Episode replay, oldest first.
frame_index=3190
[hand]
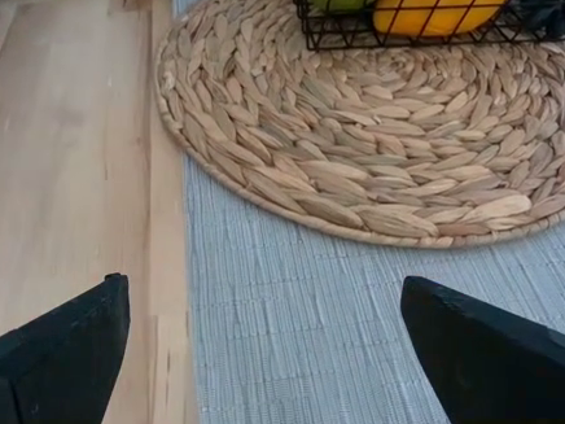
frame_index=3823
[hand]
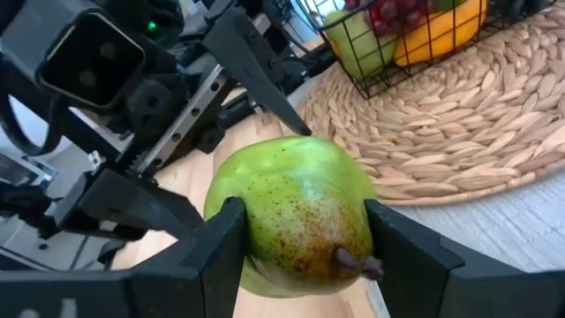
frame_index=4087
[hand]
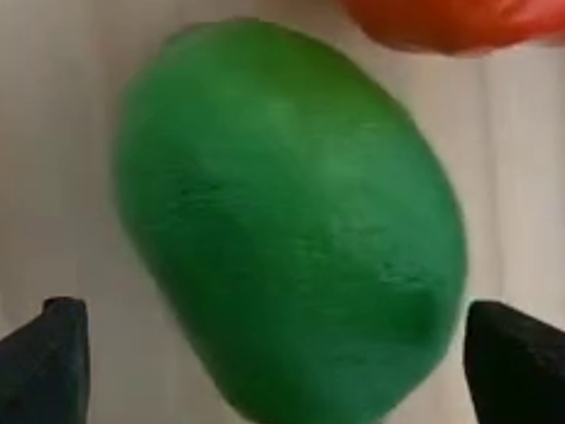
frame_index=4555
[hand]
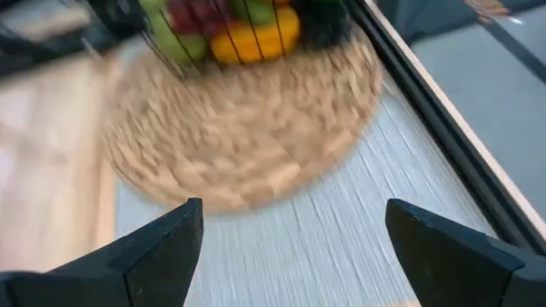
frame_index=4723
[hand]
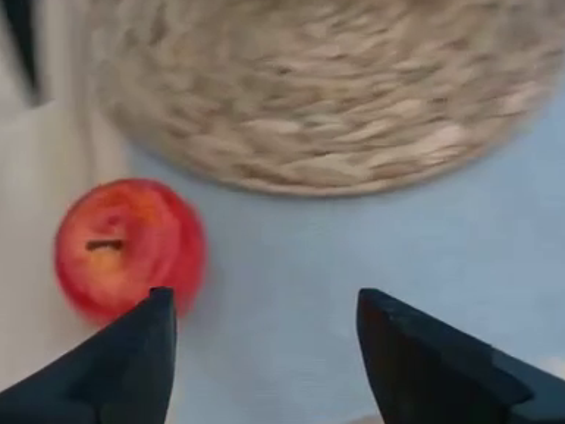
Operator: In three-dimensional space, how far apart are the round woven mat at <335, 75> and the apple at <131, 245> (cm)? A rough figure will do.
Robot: about 20 cm
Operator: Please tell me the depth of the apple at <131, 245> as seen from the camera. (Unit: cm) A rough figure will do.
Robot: about 23 cm
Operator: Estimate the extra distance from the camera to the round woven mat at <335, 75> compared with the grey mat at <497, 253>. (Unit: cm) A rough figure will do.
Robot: about 5 cm
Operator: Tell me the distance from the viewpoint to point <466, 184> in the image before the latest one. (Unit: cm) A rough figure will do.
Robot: about 28 cm
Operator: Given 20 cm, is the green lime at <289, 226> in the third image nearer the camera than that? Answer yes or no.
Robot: yes
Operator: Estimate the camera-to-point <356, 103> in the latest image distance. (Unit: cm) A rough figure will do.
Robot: about 33 cm
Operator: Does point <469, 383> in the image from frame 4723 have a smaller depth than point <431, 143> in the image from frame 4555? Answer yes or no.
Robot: yes
